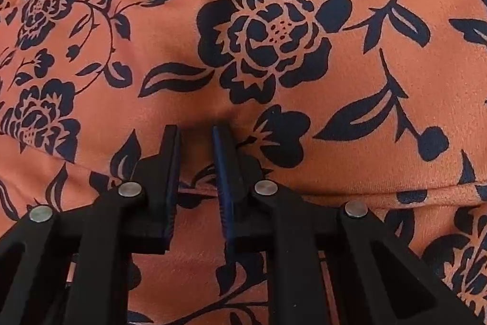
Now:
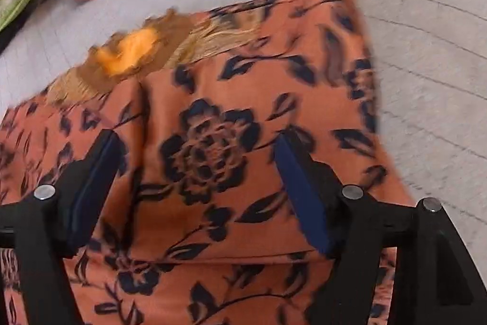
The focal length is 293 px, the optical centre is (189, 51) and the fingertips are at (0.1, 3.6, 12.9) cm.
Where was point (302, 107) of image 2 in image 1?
out of view
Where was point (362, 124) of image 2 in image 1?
out of view
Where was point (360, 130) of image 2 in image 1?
out of view
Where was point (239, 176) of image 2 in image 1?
[318, 66]
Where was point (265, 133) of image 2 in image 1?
[357, 11]
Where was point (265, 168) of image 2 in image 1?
[359, 57]
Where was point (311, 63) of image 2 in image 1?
out of view
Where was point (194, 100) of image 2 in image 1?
out of view
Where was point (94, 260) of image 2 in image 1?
[72, 178]
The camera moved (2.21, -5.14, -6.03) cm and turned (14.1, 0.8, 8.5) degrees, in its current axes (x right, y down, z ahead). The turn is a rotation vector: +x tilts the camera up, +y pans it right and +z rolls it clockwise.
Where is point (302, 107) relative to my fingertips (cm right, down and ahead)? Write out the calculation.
Same point in image 1: out of view, so can't triangulate
Depth ~ 15.9 cm
Right of the camera ~ 6.6 cm
Down from the camera ~ 3.2 cm
From the fingertips = (right, down, depth) - fingertips = (6.6, 3.2, 15.9) - (0.1, 3.6, 12.9) = (6.5, -0.4, 3.0) cm
Between the fingers? no
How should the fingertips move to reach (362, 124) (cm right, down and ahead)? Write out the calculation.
Same point in image 1: out of view, so can't triangulate
Depth ~ 13.6 cm
Right of the camera ~ 9.4 cm
Down from the camera ~ 3.9 cm
From the fingertips = (right, down, depth) - fingertips = (9.4, 3.9, 13.6) - (0.1, 3.6, 12.9) = (9.3, 0.3, 0.7) cm
Between the fingers? no
